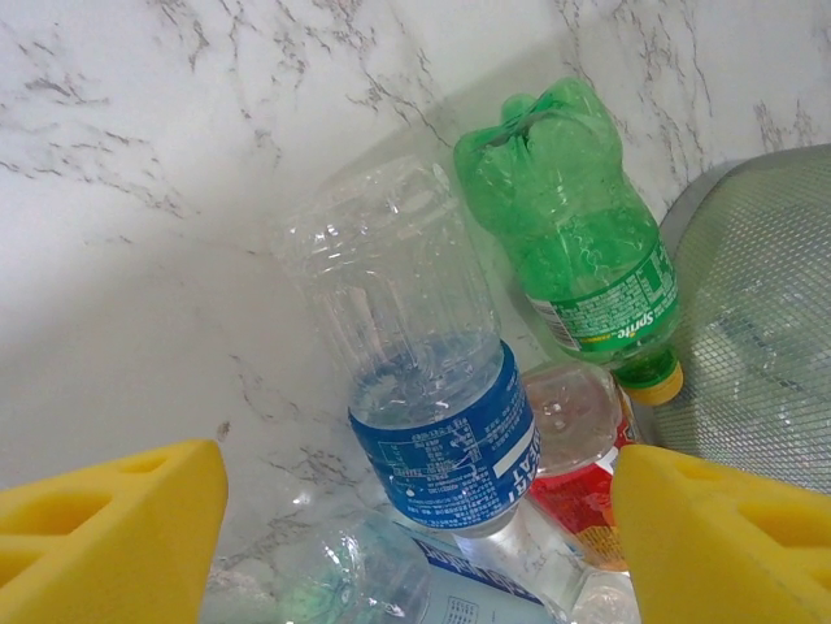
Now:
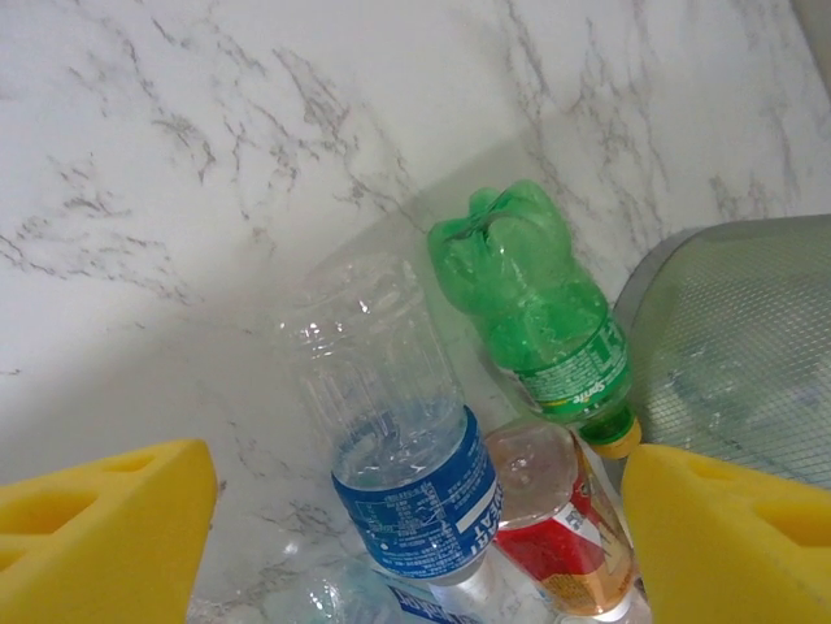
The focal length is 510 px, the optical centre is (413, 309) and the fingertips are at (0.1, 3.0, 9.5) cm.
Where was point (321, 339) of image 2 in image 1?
[340, 245]
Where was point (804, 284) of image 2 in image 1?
out of view
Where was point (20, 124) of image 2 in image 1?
out of view
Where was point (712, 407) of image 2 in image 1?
[767, 346]
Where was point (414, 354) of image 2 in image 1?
[448, 268]
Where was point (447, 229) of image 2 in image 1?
[478, 138]
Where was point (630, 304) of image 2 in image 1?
[669, 241]
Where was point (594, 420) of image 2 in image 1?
[633, 361]
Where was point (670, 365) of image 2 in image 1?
[718, 302]
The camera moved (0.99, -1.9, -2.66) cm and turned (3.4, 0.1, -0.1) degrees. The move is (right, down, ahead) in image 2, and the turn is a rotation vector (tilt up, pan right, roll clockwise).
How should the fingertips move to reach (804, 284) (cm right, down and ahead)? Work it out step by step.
Match in image 1: out of view, so can't triangulate
Depth ≈ 24.1 cm
Right of the camera ≈ 18.7 cm
Down from the camera ≈ -1.2 cm
From the fingertips = (right, down, depth) - fingertips = (18.7, -1.2, 24.1) - (0.1, 3.0, 9.5) = (18.6, -4.2, 14.6) cm
Between the fingers? no
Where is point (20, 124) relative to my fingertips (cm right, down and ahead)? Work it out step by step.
Match in image 1: out of view, so can't triangulate
Depth ≈ 16.4 cm
Right of the camera ≈ -12.8 cm
Down from the camera ≈ -6.0 cm
From the fingertips = (right, down, depth) - fingertips = (-12.8, -6.0, 16.4) - (0.1, 3.0, 9.5) = (-12.9, -9.0, 6.9) cm
Between the fingers? no
